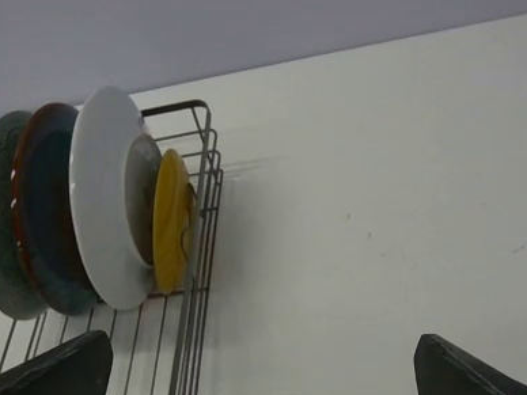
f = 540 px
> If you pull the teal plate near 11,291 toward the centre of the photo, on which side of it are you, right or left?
right
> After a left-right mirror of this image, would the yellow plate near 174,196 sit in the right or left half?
right
